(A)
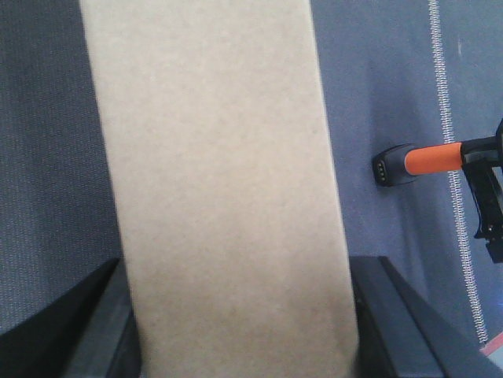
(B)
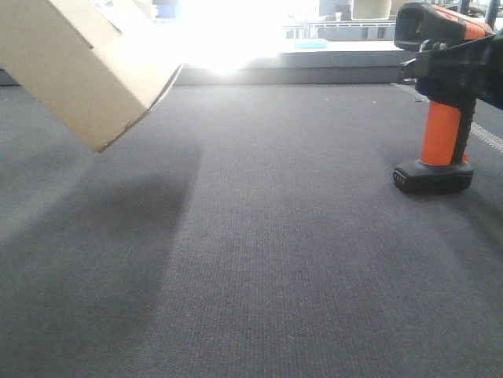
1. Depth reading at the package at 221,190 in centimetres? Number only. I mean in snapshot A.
8.0
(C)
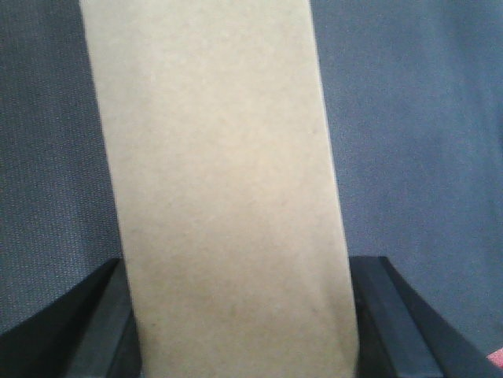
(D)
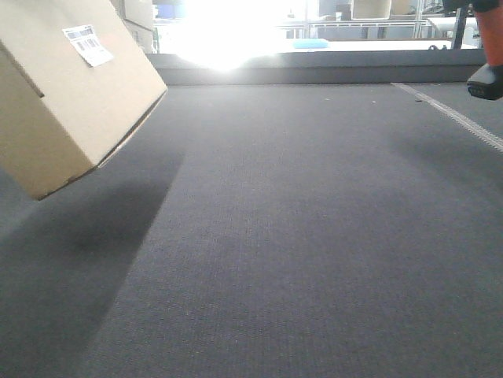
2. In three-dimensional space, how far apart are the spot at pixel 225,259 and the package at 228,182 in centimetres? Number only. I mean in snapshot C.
1.6
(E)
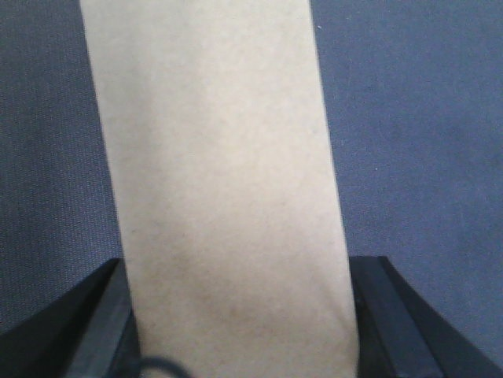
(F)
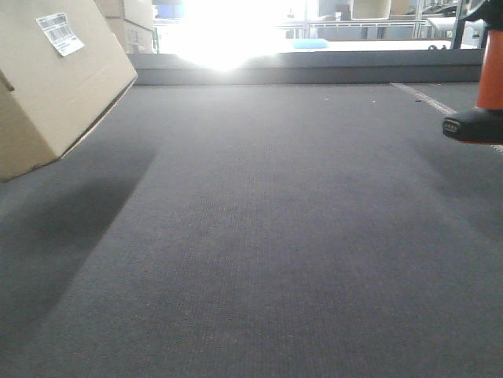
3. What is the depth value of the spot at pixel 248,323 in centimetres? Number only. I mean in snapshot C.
7.9
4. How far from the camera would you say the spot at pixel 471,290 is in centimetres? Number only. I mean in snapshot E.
38.2
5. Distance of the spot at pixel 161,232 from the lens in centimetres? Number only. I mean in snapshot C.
8.1
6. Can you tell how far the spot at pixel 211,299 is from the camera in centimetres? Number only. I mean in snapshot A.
7.9
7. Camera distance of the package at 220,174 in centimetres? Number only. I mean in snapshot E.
8.8
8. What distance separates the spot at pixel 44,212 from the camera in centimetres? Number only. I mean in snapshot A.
26.5
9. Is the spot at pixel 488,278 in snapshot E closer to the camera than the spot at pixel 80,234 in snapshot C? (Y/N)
N
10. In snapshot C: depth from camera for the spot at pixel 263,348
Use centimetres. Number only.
7.9
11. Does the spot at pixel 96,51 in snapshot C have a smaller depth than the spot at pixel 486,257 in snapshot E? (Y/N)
Y
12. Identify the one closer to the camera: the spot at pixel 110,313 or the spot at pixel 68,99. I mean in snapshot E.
spot at pixel 110,313
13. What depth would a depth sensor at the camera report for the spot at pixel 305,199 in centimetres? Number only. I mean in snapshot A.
8.1
